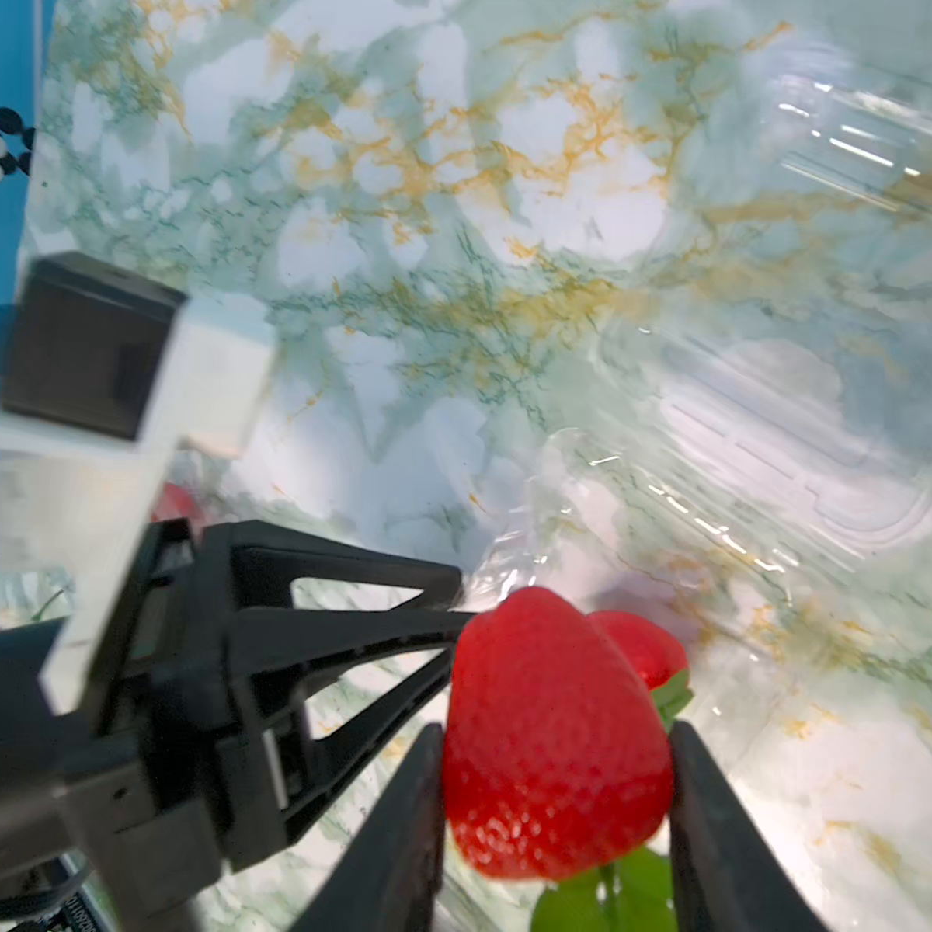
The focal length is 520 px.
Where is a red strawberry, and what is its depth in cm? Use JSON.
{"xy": [554, 742], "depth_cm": 8.0}
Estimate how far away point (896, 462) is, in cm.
14.9
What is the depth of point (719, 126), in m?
0.167
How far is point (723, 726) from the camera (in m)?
0.171
